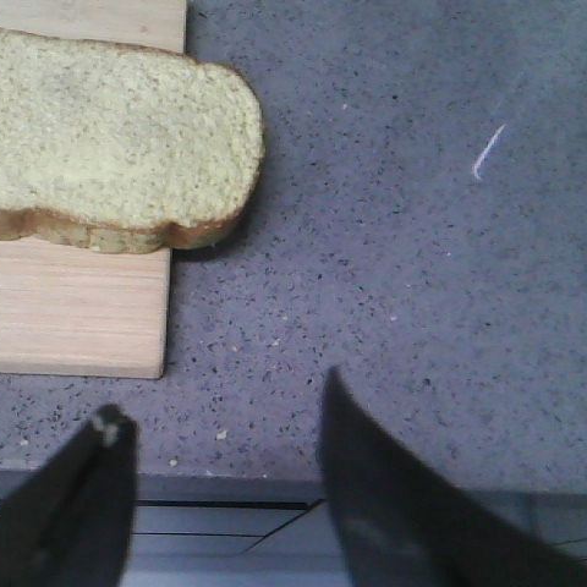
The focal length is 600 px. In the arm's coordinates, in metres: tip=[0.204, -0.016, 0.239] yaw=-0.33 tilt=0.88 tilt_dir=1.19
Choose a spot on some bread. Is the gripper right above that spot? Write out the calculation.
Bread: at (109, 147)
Spot straight below the gripper: (207, 536)
Offset right in the image ≈ -0.045 m
Offset up in the image ≈ 0.160 m
Image right, in the arm's axes = (cos(yaw), sin(yaw)) = (cos(-0.33), sin(-0.33)) = (0.946, -0.324)
Image up, in the arm's axes = (-sin(yaw), cos(yaw)) = (0.324, 0.946)
Move = offset right × image right + offset up × image up = -0.045 × (0.946, -0.324) + 0.160 × (0.324, 0.946) = (0.009, 0.166) m
Goal = tip + move = (0.204, -0.016) + (0.009, 0.166) = (0.213, 0.150) m
Length of the move = √(0.009² + 0.166²) = 0.166 m
Lined up (within 0.02 m)? 0.166 ≥ 0.02, so no
